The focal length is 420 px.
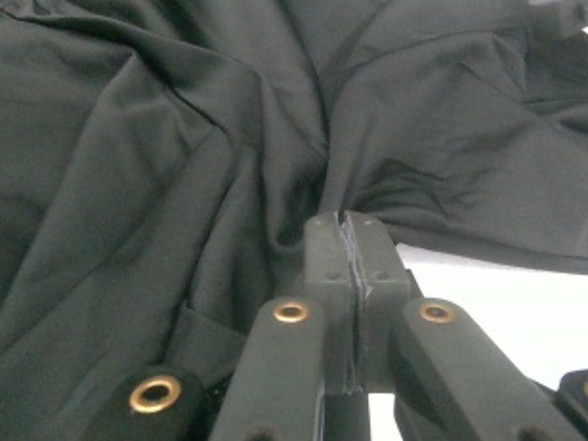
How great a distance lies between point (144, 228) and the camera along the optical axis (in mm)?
125

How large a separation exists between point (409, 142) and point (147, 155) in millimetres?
101

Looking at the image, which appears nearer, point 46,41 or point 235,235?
point 235,235

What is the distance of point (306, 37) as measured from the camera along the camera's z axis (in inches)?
7.47

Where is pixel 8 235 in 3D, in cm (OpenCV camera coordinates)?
(-8.9, 0.5, 13.0)

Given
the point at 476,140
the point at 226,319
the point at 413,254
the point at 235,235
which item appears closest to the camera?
the point at 226,319

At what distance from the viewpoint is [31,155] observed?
0.15m

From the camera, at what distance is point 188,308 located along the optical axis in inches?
4.12

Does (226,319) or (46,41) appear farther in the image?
(46,41)

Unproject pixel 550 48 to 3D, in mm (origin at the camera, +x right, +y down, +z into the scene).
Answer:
(129, -86, 204)

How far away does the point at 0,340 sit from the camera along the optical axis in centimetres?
9.3

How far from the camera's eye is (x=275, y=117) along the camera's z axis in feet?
0.54

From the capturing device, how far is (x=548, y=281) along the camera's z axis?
152mm

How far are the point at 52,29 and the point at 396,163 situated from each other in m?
0.15

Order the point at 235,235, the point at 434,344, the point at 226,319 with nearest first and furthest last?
the point at 434,344
the point at 226,319
the point at 235,235

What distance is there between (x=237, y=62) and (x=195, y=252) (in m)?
0.09

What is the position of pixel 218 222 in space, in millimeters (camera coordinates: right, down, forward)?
(-24, 1, 131)

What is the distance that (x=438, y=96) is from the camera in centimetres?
18.0

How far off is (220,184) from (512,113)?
0.13 m

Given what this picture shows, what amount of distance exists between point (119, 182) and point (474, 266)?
0.12 meters

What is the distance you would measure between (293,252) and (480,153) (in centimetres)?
9.9

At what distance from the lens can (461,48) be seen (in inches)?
7.25

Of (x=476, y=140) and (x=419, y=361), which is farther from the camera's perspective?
(x=476, y=140)
